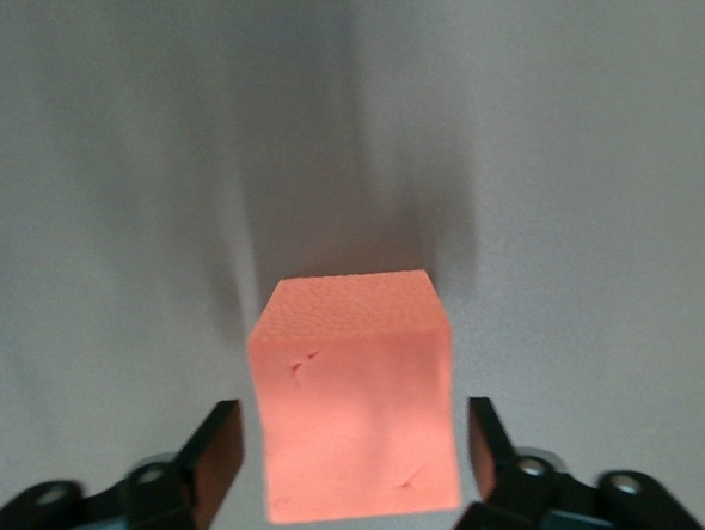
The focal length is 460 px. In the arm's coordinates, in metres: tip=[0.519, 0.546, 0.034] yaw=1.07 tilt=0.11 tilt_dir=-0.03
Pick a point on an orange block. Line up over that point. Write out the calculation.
Orange block: at (353, 400)
Where the gripper would land: (354, 413)
Gap right in the image ≈ 0.000 m
Gap up in the image ≈ 0.021 m
Image right, in the arm's axes = (cos(yaw), sin(yaw)) = (cos(1.07), sin(1.07)) = (0.480, 0.877)
Image up, in the arm's axes = (-sin(yaw), cos(yaw)) = (-0.877, 0.480)
Move = gap right × image right + gap up × image up = 0.000 × (0.480, 0.877) + 0.021 × (-0.877, 0.480) = (-0.018, 0.010) m
Target = tip + move = (0.519, 0.546) + (-0.018, 0.010) = (0.501, 0.556) m
Length of the move = √((-0.018)² + 0.010²) = 0.021 m
Lined up already (within 0.02 m)? 0.021 ≥ 0.02, so no
